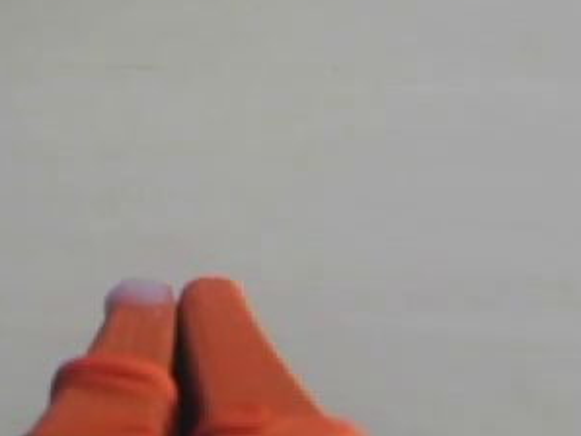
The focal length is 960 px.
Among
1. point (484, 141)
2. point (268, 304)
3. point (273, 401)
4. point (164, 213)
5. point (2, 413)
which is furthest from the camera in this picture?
point (484, 141)

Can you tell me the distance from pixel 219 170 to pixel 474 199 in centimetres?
12.4

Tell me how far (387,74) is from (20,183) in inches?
9.01

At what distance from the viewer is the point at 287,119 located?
533 millimetres

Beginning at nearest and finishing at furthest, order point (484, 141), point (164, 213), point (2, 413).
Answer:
1. point (2, 413)
2. point (164, 213)
3. point (484, 141)

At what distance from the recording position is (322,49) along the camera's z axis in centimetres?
59.9

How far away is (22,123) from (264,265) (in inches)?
7.01

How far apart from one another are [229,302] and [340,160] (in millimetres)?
396

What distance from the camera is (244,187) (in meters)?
0.480

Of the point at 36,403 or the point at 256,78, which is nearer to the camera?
the point at 36,403

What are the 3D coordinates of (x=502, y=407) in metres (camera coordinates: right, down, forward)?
(0.075, 0.067, 0.378)

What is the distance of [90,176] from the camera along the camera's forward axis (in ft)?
1.585

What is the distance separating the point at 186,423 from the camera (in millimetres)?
106

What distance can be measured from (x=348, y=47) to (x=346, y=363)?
0.877ft

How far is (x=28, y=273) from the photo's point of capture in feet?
1.384

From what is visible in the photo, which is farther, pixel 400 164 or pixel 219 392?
pixel 400 164

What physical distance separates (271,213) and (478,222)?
0.311ft

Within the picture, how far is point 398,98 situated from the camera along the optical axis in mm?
554

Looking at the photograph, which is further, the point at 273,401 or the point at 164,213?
the point at 164,213

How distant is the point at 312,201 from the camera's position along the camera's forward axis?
47.2cm

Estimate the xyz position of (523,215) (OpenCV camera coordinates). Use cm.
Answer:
(10.7, -0.3, 47.3)

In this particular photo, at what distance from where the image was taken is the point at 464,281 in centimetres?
43.3

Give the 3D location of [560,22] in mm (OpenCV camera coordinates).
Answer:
(173, -127, 638)
